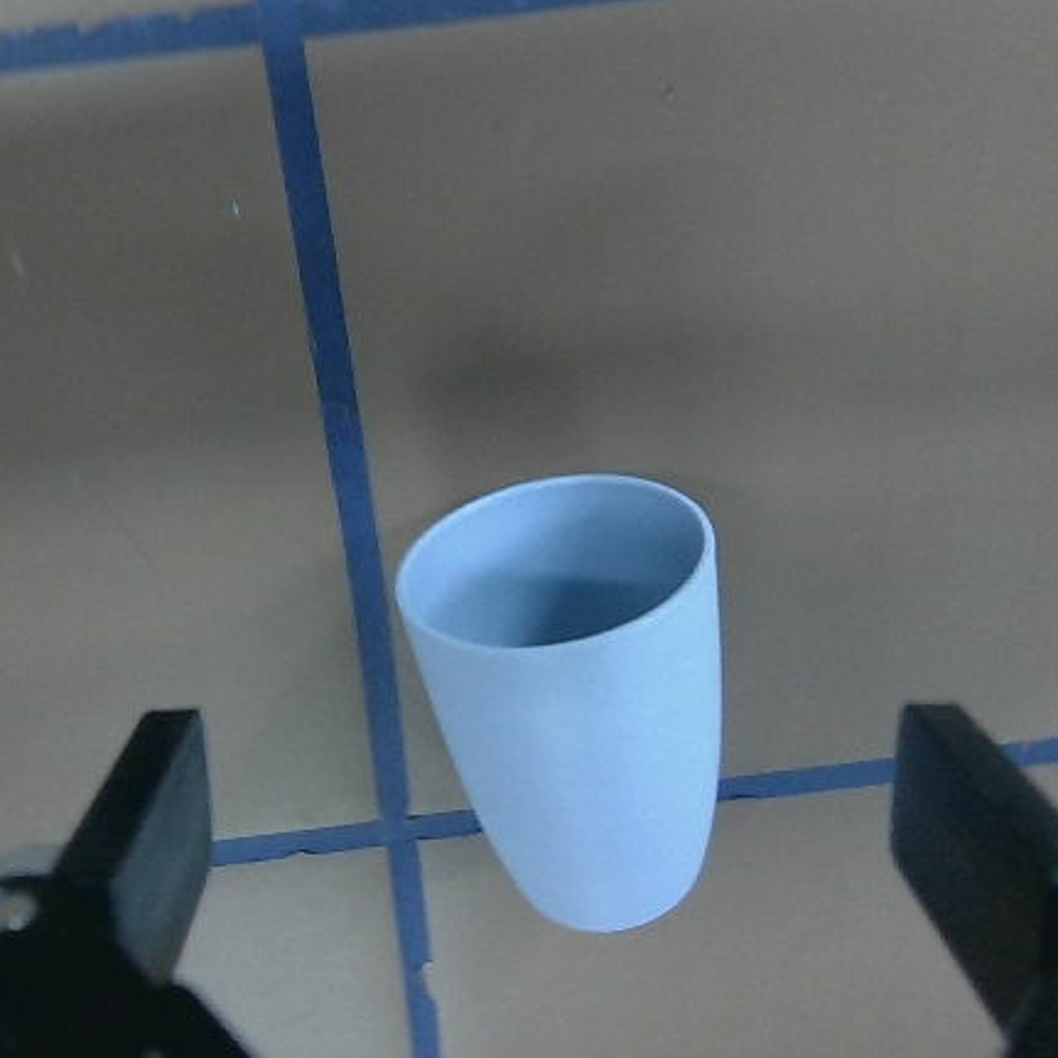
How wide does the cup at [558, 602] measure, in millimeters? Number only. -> 70
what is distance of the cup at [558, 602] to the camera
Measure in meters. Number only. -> 0.324
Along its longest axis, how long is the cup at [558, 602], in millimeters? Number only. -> 117
